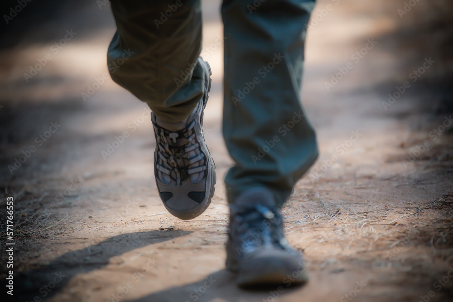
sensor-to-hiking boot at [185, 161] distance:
1022mm.
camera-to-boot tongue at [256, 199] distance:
831mm.
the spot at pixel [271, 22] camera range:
833mm.
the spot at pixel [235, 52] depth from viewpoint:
843mm.
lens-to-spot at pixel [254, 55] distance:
836mm.
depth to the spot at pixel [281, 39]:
828mm.
